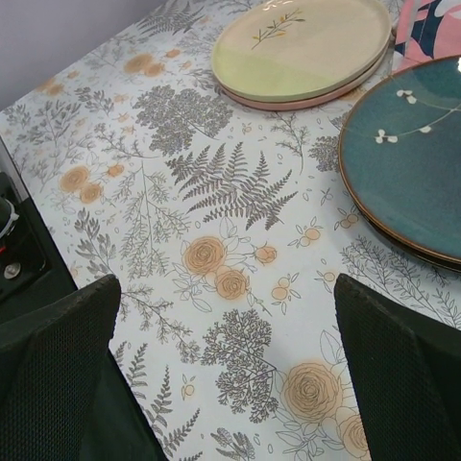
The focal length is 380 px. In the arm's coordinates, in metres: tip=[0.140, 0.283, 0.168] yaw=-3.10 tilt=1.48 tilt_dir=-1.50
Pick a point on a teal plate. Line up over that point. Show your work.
Teal plate: pixel (438, 143)
Where the gripper would land: (286, 379)
Offset right in the picture ≈ 0.148 m
Offset up in the picture ≈ 0.177 m
Picture right, in the arm's axes = (cos(yaw), sin(yaw)) = (cos(-3.10), sin(-3.10)) = (-0.999, -0.042)
Picture up, in the arm's axes = (-sin(yaw), cos(yaw)) = (0.042, -0.999)
Move = offset right * picture right + offset up * picture up = 0.148 * (-0.999, -0.042) + 0.177 * (0.042, -0.999) = (-0.140, -0.183) m
Target = tip + move = (0.140, 0.283) + (-0.140, -0.183) = (0.000, 0.100) m
Distance to move = sqrt((-0.140)^2 + (-0.183)^2) = 0.230 m
Lined up already (within 0.02 m)? 0.230 >= 0.02, so no
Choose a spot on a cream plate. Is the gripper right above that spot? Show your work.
Cream plate: pixel (291, 50)
Where the gripper would land: (286, 379)
Offset right in the picture ≈ 0.041 m
Offset up in the picture ≈ 0.362 m
Picture right, in the arm's axes = (cos(yaw), sin(yaw)) = (cos(-3.10), sin(-3.10)) = (-0.999, -0.042)
Picture up, in the arm's axes = (-sin(yaw), cos(yaw)) = (0.042, -0.999)
Move = offset right * picture right + offset up * picture up = 0.041 * (-0.999, -0.042) + 0.362 * (0.042, -0.999) = (-0.026, -0.363) m
Target = tip + move = (0.140, 0.283) + (-0.026, -0.363) = (0.114, -0.080) m
Distance to move = sqrt((-0.026)^2 + (-0.363)^2) = 0.364 m
Lined up (within 0.02 m)? 0.364 >= 0.02, so no
